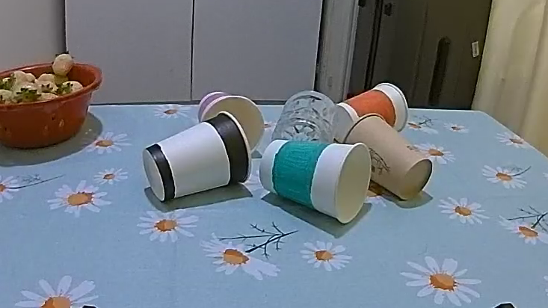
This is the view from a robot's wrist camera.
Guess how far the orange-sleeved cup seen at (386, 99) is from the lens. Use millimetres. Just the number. 597
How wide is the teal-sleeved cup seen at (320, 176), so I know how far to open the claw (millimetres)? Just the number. 60
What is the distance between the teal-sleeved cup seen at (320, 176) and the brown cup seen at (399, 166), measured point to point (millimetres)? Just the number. 101
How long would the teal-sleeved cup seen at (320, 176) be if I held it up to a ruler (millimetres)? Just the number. 105
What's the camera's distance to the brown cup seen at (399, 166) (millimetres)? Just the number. 464
